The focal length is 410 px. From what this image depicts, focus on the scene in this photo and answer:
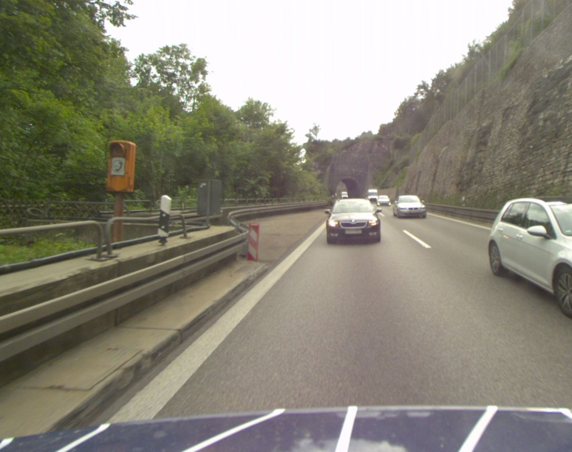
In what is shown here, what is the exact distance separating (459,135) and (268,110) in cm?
3642

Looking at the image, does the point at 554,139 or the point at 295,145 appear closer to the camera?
the point at 554,139

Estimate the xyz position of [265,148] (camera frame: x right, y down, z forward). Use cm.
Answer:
(-150, -675, 3611)

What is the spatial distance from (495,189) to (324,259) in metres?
13.4

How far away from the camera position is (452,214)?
26712mm

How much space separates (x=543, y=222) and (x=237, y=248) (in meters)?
6.16

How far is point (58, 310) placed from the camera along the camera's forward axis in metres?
3.95

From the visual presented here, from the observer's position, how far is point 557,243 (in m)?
5.76

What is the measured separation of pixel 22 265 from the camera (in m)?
7.13

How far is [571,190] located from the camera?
13576mm

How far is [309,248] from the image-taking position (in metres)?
13.1

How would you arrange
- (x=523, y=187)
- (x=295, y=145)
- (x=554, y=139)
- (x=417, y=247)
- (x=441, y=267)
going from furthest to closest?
(x=295, y=145) → (x=523, y=187) → (x=554, y=139) → (x=417, y=247) → (x=441, y=267)

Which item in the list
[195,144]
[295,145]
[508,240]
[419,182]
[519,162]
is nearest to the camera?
[508,240]

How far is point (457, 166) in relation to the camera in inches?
1240

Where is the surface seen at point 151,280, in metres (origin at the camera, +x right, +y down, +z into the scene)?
(-1.58, 0.65, 5.49)

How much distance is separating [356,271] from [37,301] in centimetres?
640

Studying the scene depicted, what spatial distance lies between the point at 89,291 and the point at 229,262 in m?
4.31

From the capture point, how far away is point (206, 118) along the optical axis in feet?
92.4

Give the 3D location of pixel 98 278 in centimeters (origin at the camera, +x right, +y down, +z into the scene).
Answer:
(-185, 52, 463)

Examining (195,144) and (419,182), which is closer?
(195,144)

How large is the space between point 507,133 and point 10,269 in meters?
22.9

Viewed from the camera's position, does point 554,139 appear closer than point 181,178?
Yes

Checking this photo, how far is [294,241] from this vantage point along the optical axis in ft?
50.8
